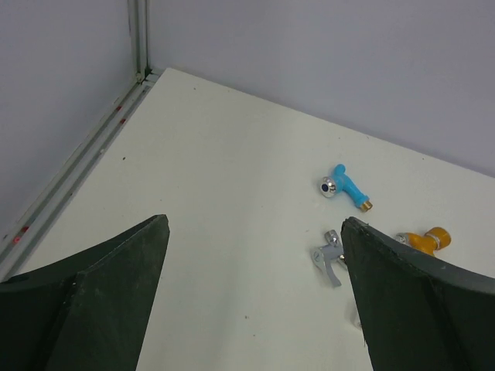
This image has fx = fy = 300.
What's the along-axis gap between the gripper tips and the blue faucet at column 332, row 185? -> approx. 28.2 centimeters
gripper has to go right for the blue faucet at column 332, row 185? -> yes
